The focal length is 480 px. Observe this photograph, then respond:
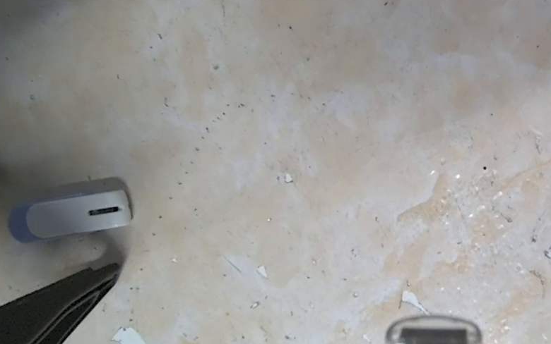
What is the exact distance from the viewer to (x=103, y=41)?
25.4 centimetres

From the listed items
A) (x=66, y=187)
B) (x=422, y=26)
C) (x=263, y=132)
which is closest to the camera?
(x=422, y=26)

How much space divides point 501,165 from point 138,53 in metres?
0.17

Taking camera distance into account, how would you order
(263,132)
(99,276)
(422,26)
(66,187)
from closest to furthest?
1. (422,26)
2. (263,132)
3. (99,276)
4. (66,187)

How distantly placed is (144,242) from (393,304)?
12.4 cm

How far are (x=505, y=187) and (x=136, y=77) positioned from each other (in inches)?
6.84

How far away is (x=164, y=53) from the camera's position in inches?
9.54

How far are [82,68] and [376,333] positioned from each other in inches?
7.05

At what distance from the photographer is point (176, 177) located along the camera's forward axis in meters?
0.25

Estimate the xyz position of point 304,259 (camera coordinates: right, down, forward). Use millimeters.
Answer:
(15, 38, 224)

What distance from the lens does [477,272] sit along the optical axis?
192 millimetres

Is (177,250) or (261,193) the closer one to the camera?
(261,193)

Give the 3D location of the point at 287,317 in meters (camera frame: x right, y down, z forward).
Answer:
(0.008, 0.065, 0.231)

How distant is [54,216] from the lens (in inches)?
10.77

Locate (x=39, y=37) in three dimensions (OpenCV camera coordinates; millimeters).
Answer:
(-102, -57, 267)

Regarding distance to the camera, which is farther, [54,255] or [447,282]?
[54,255]

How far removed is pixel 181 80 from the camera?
240 mm

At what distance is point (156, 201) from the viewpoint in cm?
25.2

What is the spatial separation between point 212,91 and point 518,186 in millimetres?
142

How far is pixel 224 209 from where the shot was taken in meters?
0.24

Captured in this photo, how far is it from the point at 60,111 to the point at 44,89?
12 mm

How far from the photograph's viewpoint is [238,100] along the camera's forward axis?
0.755ft
